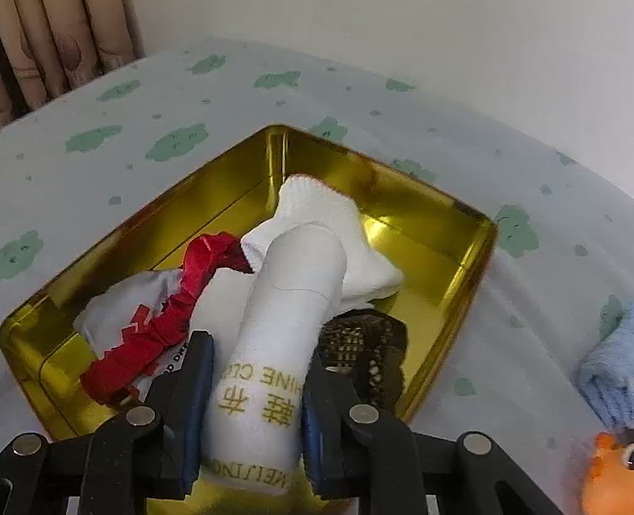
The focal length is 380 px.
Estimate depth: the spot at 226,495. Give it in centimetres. 15.5 cm
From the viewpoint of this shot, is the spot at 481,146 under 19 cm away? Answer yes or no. no
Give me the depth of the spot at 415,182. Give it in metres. 0.237 m
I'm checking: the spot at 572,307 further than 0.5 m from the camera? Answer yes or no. no
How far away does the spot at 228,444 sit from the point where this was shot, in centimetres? 8.2 cm
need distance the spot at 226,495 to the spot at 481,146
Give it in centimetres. 36.4 cm
